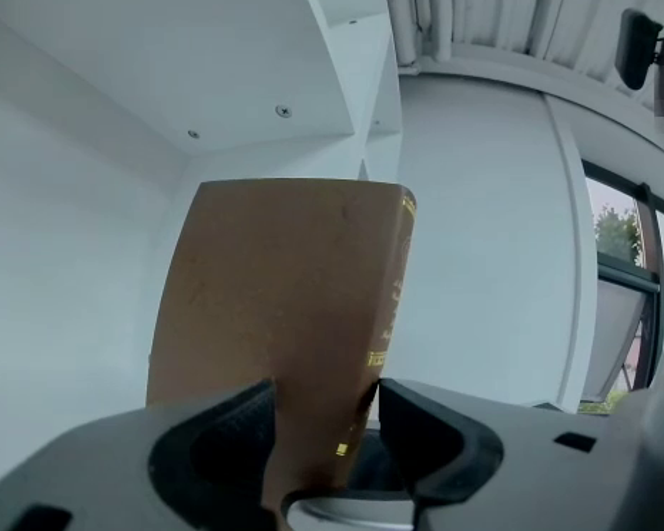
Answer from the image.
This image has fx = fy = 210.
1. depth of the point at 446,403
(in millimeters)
71 mm.
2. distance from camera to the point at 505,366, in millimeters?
559 mm.
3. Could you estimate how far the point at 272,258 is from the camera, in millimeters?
112 mm.
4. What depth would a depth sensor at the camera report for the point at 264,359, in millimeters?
105 mm.
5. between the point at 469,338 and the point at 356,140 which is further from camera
The point at 469,338.
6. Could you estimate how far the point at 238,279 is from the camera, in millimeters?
115 mm.
